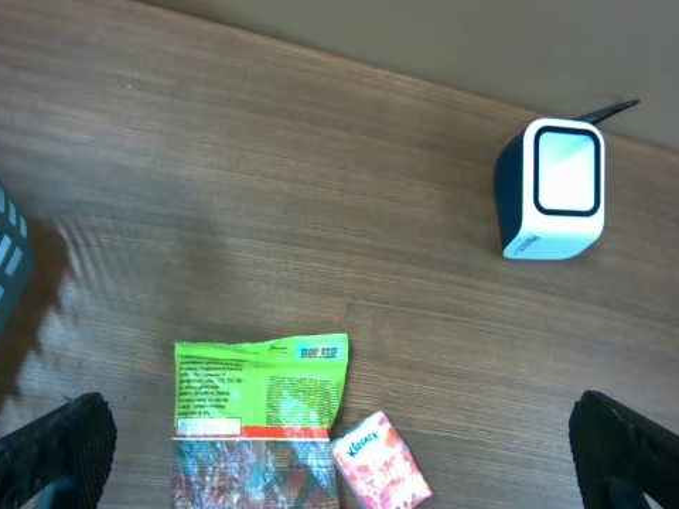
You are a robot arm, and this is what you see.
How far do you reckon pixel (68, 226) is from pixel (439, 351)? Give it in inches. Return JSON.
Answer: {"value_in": 13.9}
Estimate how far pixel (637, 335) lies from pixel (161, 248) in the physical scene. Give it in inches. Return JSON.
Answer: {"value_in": 19.0}
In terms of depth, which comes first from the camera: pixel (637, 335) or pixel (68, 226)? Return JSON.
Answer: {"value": "pixel (68, 226)"}
